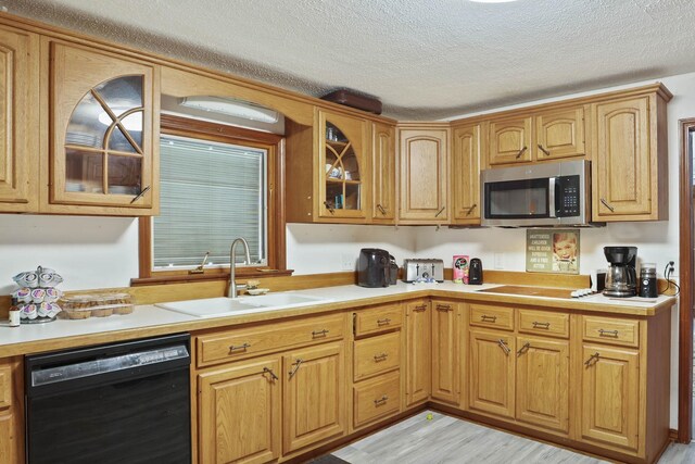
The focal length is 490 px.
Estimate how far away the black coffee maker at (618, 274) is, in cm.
292.4
